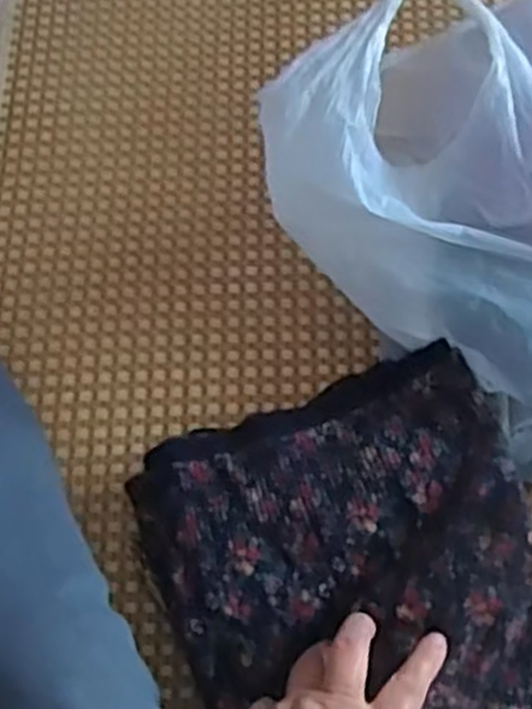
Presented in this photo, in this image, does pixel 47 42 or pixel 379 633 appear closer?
pixel 379 633

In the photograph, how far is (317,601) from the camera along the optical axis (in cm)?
55.0

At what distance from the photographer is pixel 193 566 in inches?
22.21

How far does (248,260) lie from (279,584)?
27.1 cm

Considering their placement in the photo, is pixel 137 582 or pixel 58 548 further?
pixel 137 582

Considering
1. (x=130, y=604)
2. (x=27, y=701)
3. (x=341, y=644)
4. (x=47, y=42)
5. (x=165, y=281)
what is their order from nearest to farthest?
(x=27, y=701) < (x=341, y=644) < (x=130, y=604) < (x=165, y=281) < (x=47, y=42)

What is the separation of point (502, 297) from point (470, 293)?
2.1cm

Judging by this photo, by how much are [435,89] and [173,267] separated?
24.3 cm

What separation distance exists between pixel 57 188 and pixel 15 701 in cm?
45.0

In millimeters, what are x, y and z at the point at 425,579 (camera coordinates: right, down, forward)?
(96, 135, 515)

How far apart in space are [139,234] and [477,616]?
0.409m

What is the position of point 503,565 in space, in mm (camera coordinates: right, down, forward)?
(140, 124, 502)

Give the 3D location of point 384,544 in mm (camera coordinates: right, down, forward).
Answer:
(76, 122, 555)

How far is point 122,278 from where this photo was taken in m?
0.716

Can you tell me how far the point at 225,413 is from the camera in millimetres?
662

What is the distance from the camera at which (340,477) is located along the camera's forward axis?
1.869ft

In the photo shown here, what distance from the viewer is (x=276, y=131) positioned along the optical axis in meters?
0.585

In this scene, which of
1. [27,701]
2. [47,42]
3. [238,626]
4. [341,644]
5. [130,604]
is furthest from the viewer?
[47,42]

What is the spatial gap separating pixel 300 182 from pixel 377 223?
0.058 meters

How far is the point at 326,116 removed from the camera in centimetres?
56.5

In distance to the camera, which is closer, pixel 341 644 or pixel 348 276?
pixel 341 644

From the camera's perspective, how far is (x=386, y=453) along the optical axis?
1.875 feet

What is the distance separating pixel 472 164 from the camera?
1.890ft
